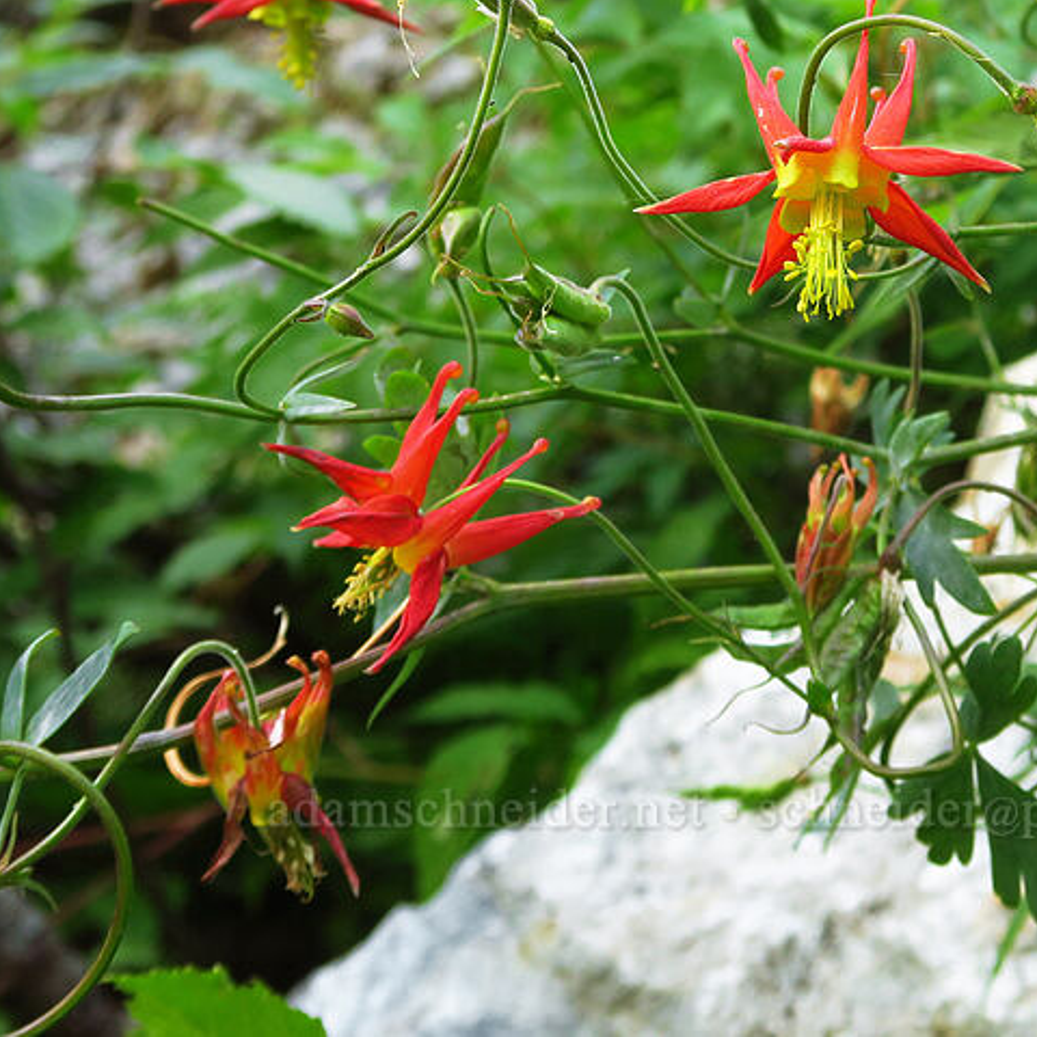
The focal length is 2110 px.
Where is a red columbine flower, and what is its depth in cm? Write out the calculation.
Position in the image: (839, 184)
Endpoints: (636, 210), (1007, 163)
Size in the image = √((1007 − 636)² + (210 − 163)²) = 374 px
True size ≈ 4.3 cm
Depth = focal length × true size / size in the image = 2110 × 4.3 / 374 = 24.3 cm
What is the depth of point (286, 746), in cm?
25.7
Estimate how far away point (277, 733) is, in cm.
25.6
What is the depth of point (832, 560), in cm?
27.0
